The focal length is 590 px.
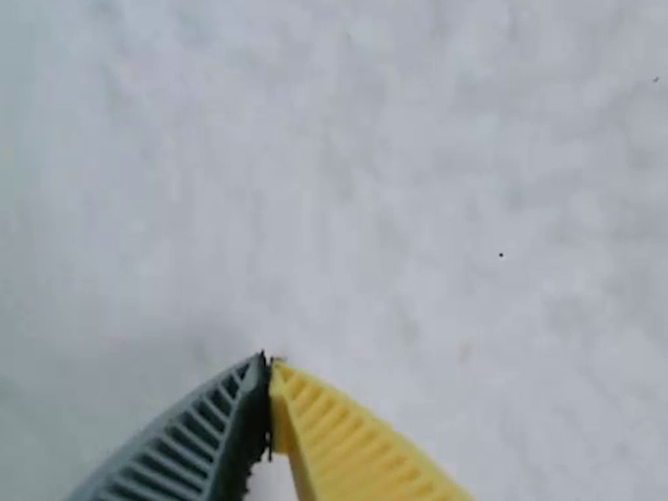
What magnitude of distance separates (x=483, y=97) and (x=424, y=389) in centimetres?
7.5

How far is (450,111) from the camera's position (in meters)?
0.154

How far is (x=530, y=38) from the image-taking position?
0.519 feet

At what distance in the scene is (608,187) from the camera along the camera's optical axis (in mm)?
150

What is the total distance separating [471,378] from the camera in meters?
0.140

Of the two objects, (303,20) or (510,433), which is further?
(303,20)

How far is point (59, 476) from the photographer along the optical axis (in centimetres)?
13.2

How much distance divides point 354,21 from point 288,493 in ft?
0.389

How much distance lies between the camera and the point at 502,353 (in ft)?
0.463

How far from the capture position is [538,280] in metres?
0.145

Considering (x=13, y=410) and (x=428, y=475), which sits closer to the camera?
(x=428, y=475)

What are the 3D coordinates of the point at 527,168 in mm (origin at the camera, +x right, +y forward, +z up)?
(48, 151, 20)

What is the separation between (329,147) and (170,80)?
0.147ft

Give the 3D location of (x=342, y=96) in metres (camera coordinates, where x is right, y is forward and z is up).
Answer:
(0.002, 0.154, 0.039)

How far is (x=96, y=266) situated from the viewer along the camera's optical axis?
0.468 feet

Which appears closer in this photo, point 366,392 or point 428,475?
point 428,475

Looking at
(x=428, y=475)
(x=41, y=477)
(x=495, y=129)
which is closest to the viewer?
(x=428, y=475)

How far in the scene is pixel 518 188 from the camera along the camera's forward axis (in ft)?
0.491

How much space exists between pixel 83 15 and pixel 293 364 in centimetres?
10.7

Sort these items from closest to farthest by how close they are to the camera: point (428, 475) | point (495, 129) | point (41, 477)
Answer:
point (428, 475) < point (41, 477) < point (495, 129)

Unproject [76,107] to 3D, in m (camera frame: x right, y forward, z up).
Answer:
(-0.066, 0.151, 0.037)

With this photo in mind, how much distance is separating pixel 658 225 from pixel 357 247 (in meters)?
0.073

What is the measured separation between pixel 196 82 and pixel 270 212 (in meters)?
0.040
